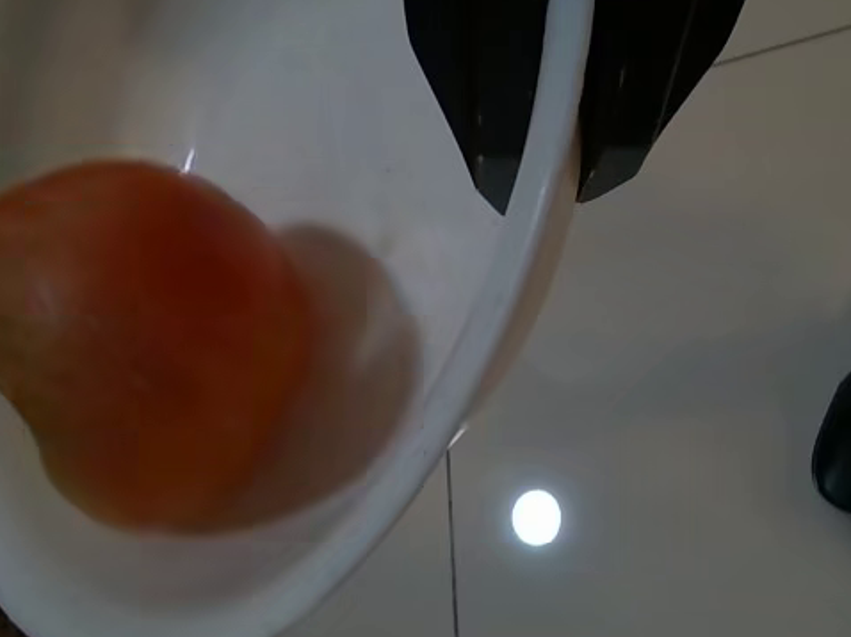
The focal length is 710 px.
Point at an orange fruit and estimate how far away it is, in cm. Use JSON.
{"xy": [123, 340], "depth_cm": 11.0}
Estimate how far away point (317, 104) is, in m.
0.145
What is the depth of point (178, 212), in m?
0.118
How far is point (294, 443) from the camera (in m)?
0.127
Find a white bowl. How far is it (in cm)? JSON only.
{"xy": [444, 427], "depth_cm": 7.2}
